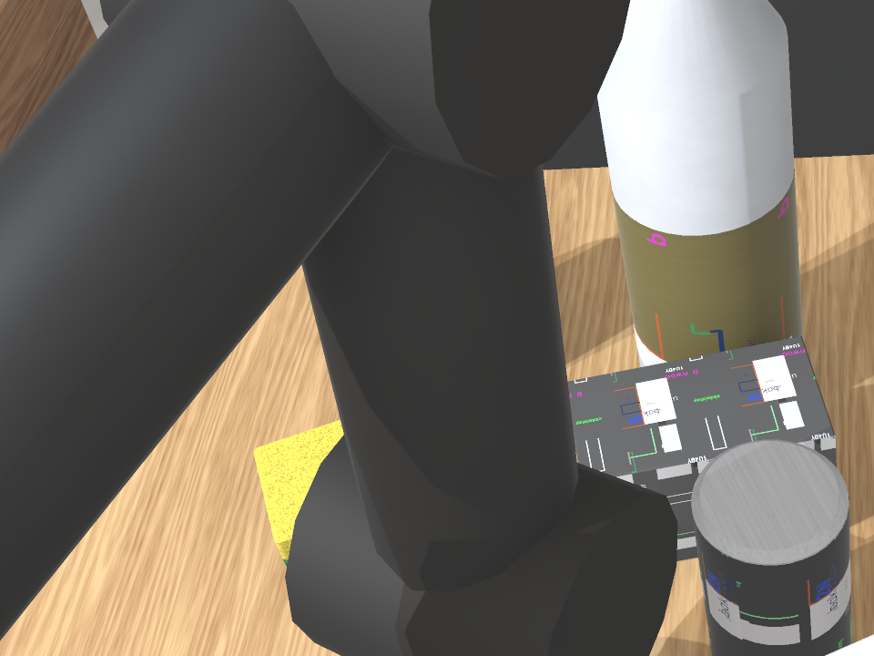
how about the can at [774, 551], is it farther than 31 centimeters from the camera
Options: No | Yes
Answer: Yes
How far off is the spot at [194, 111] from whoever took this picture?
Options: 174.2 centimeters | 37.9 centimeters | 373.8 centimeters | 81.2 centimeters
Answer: 37.9 centimeters
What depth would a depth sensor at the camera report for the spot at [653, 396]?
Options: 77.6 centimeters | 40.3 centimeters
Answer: 77.6 centimeters
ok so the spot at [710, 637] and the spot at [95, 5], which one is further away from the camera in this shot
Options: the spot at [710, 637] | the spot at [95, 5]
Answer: the spot at [95, 5]
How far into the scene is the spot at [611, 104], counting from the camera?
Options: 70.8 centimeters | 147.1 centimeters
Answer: 70.8 centimeters
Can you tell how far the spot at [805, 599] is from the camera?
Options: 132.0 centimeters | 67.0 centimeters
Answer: 67.0 centimeters
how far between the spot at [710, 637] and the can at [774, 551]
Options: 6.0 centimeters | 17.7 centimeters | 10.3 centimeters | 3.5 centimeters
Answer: 10.3 centimeters
